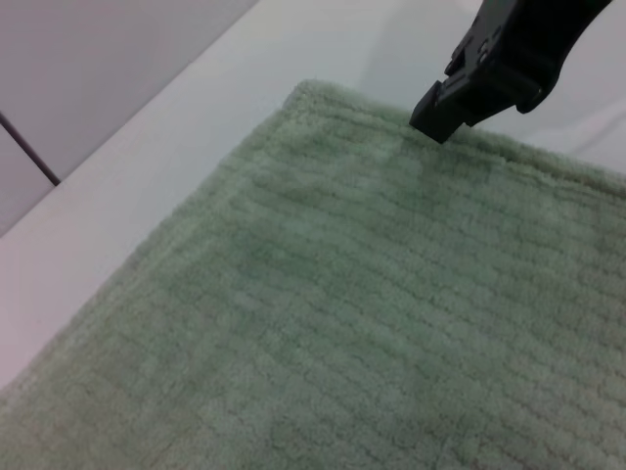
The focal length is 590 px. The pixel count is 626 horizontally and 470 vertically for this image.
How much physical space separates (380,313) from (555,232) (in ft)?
0.262

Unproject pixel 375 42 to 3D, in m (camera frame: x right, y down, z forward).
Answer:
(0.041, -0.116, 0.357)

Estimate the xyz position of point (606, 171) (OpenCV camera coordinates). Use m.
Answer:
(0.128, -0.028, 0.255)

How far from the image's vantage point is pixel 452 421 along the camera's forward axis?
214mm

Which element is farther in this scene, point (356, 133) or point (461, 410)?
point (356, 133)

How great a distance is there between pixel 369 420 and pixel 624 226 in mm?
128

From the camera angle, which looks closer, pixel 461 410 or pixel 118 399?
pixel 461 410

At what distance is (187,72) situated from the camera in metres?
0.385

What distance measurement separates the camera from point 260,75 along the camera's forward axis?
1.198 ft

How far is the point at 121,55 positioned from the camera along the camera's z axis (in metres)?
0.348

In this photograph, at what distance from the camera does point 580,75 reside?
30.2cm

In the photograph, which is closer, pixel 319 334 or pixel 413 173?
pixel 319 334

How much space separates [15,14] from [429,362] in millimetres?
252

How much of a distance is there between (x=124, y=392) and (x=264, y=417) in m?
0.063

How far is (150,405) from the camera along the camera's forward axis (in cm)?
24.4

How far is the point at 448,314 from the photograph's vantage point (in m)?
0.239

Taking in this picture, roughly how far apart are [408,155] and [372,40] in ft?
0.336

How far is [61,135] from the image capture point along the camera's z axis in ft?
1.122

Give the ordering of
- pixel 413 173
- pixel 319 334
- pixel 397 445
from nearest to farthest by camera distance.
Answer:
1. pixel 397 445
2. pixel 319 334
3. pixel 413 173

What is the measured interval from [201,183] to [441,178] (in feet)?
0.408

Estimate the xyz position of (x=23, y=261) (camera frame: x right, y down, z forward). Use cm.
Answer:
(-15.1, 1.3, 32.2)

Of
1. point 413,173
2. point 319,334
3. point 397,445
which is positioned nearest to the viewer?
point 397,445

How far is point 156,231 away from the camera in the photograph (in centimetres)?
30.4
